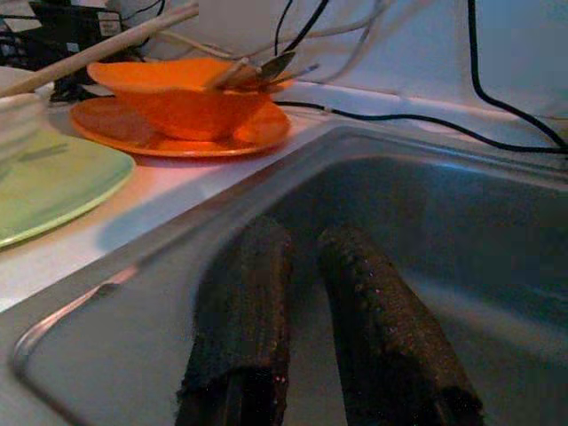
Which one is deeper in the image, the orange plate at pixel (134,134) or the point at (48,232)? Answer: orange plate at pixel (134,134)
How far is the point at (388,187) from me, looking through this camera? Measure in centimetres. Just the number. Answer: 37.6
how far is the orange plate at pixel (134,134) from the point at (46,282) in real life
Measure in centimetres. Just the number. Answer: 21.3
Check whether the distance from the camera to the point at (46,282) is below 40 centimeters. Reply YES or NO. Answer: YES
